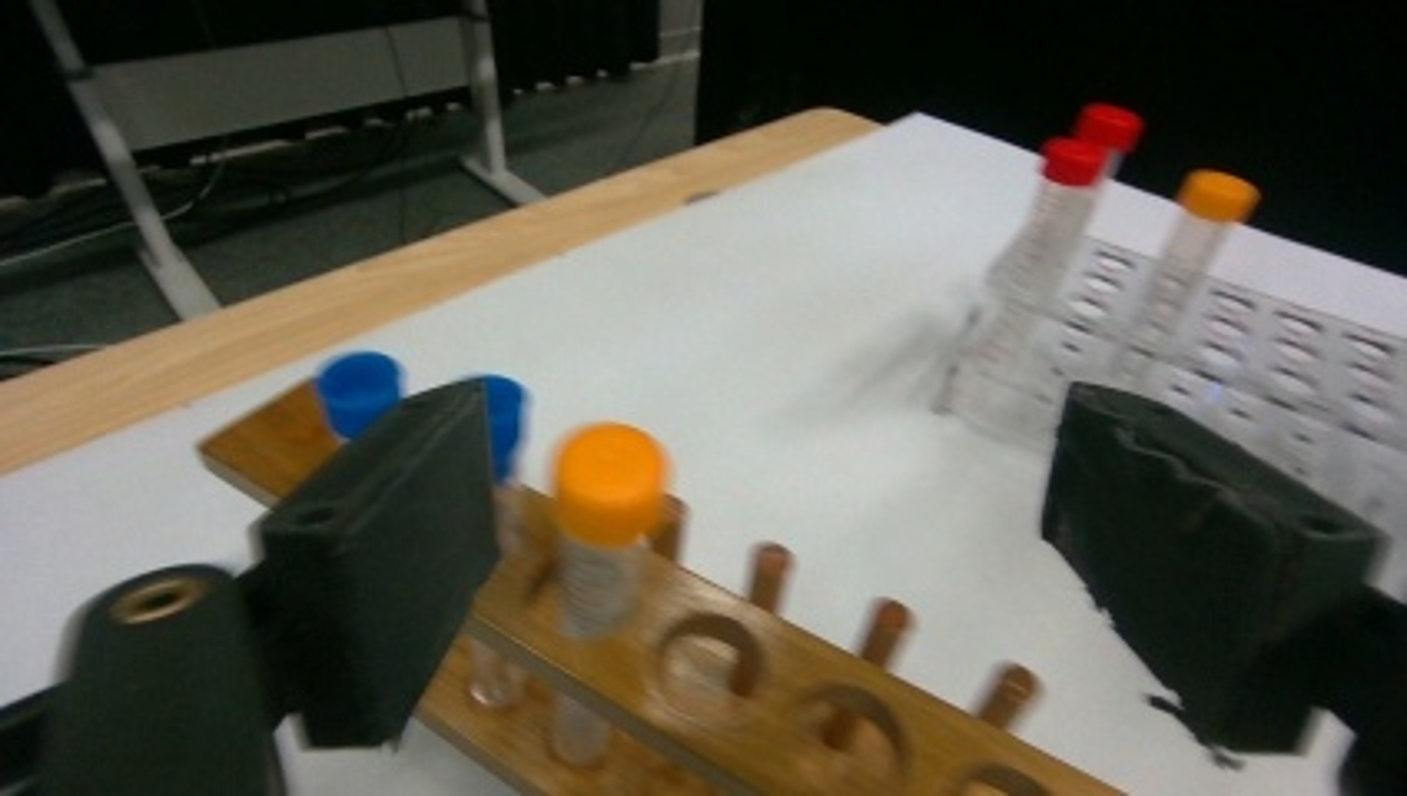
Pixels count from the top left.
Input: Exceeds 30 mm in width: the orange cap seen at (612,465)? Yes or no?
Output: No.
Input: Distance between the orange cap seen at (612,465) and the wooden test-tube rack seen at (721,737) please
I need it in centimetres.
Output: 5.4 cm.
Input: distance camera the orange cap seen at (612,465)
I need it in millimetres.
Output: 126 mm.
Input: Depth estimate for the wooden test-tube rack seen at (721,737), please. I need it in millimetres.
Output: 131 mm.
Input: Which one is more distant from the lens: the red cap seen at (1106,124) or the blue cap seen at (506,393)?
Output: The red cap.
